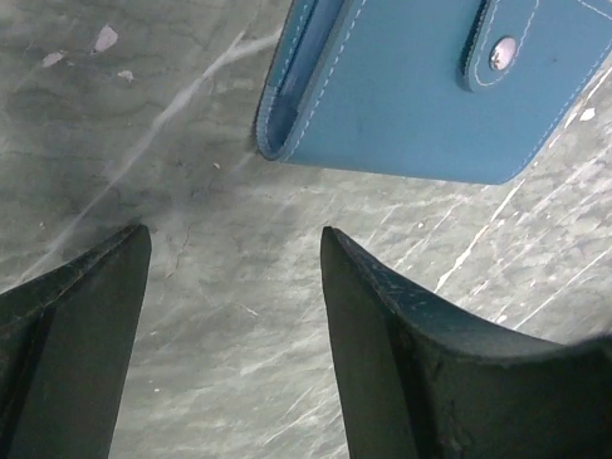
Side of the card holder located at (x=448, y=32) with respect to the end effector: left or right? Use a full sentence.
From the hand's current position, the card holder located at (x=448, y=32) is to the right.
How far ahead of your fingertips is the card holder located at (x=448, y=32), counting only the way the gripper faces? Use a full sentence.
Along the tool axis, the card holder located at (x=448, y=32) sits beyond the tool tip by 1.2 in.
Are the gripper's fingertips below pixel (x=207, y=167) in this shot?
Yes.
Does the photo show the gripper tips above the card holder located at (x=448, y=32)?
No.
